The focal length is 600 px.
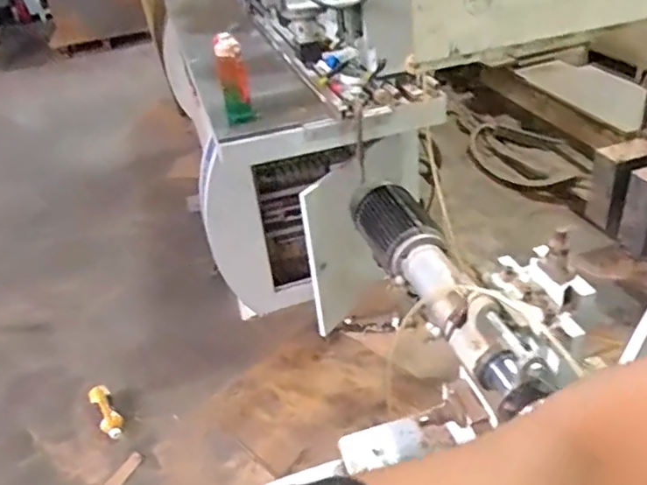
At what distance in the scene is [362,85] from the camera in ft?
5.19

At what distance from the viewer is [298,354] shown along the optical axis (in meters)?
1.97

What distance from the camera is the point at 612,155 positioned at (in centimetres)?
188.5

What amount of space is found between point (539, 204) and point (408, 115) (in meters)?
1.02

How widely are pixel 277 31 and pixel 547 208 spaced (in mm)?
1276

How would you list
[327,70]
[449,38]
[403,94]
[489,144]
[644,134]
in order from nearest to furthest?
[449,38] → [403,94] → [327,70] → [644,134] → [489,144]

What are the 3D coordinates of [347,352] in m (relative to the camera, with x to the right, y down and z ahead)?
(0.077, 0.360, 1.966)

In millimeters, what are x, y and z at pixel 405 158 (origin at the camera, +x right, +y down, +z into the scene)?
(258, -264, 1878)

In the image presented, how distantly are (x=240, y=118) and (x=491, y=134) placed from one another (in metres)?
1.45

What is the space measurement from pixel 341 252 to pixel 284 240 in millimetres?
325

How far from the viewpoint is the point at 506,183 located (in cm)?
243.2

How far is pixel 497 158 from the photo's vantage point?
7.978ft

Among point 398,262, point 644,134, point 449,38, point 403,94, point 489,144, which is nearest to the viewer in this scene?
point 398,262

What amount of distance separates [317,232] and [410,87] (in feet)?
1.53

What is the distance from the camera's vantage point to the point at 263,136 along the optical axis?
1653 millimetres

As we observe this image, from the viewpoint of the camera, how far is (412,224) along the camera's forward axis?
104.0 cm

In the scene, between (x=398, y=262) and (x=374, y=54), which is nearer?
(x=398, y=262)

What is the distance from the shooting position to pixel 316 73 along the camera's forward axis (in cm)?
161.5

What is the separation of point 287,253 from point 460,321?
1.27 metres

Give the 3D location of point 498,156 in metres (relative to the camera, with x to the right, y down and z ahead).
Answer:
(0.709, -0.349, 2.422)

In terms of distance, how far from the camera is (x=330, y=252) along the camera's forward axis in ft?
5.78

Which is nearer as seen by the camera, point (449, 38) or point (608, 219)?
point (449, 38)

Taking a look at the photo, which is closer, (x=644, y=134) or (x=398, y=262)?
(x=398, y=262)
